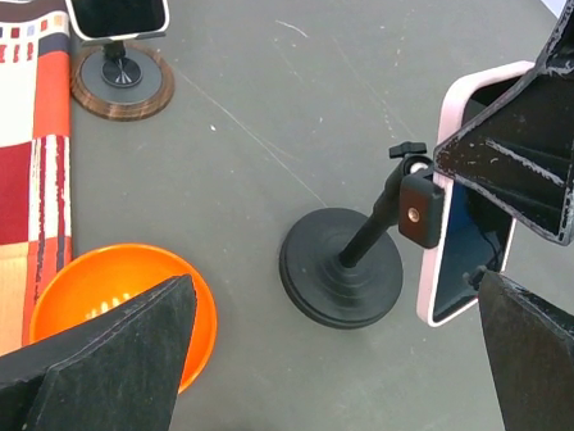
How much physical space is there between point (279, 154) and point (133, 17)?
17.2cm

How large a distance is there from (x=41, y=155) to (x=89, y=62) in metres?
0.113

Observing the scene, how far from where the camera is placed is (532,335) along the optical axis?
0.338ft

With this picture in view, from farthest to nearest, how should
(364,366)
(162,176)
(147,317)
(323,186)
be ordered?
(323,186) > (162,176) > (364,366) > (147,317)

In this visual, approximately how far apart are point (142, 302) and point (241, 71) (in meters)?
0.447

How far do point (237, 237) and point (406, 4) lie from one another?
422mm

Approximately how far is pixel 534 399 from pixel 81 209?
0.392 meters

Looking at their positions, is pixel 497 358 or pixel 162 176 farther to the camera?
pixel 162 176

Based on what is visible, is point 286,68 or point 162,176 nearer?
point 162,176

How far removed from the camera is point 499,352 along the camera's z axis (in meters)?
0.125

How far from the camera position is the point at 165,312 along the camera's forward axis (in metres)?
0.128

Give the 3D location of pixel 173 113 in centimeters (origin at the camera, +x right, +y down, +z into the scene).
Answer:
(-10.7, -9.7, 48.9)

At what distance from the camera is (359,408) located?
0.392m

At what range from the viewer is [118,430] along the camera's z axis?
0.331 feet

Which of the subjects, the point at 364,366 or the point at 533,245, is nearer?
the point at 364,366

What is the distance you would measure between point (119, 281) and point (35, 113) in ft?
0.599

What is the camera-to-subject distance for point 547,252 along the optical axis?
20.05 inches

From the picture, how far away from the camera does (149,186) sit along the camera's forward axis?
0.447 metres

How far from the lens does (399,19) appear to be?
2.096 feet

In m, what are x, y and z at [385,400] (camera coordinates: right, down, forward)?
(0.080, 0.151, 0.399)

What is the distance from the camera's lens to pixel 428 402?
1.329 ft

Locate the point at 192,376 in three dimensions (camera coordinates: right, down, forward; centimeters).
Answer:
(-6.0, 10.4, 32.6)

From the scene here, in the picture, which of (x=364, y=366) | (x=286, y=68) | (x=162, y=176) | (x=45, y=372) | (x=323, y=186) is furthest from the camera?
(x=286, y=68)
